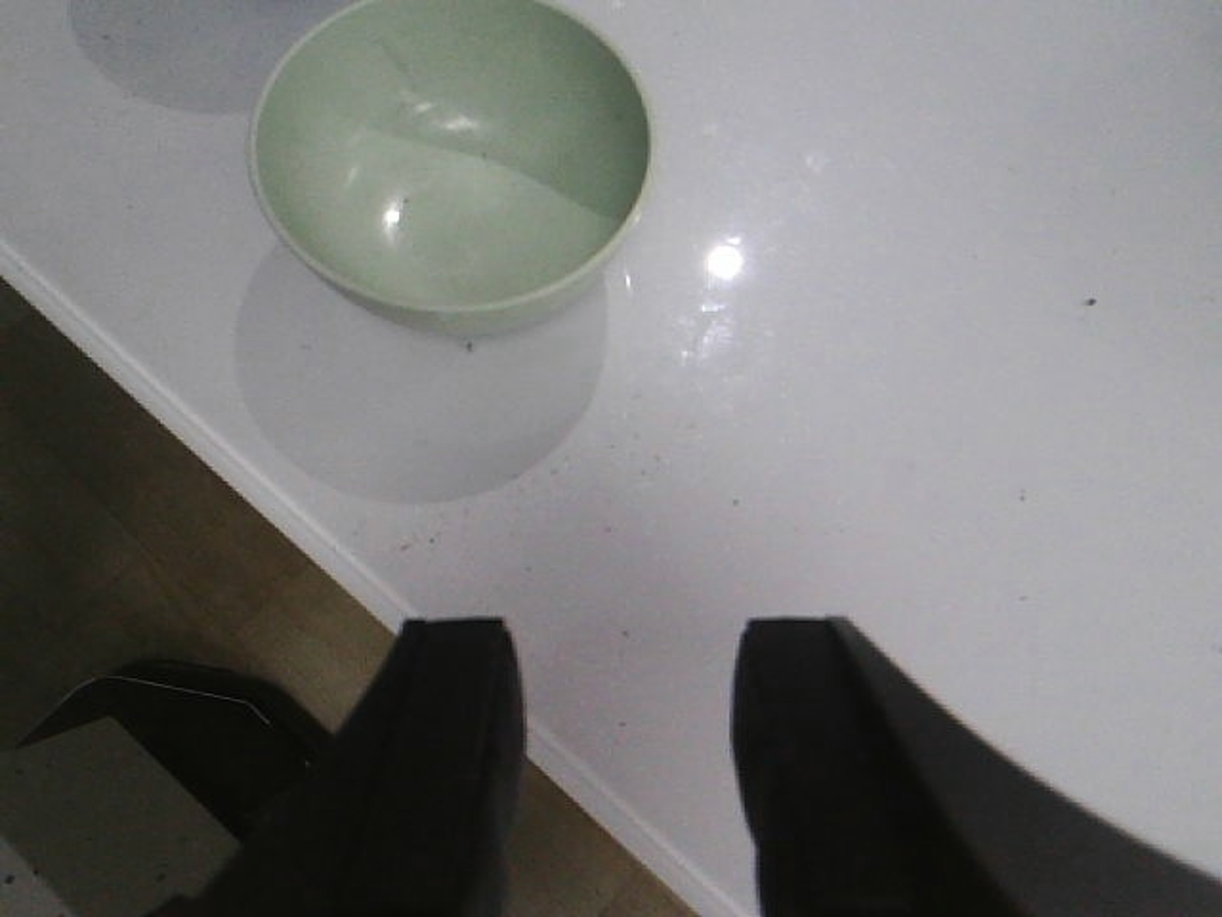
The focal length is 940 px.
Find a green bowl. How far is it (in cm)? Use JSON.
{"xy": [451, 148], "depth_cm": 36.7}
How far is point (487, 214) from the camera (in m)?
0.364
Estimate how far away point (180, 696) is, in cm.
94.0
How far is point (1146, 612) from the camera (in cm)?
33.2
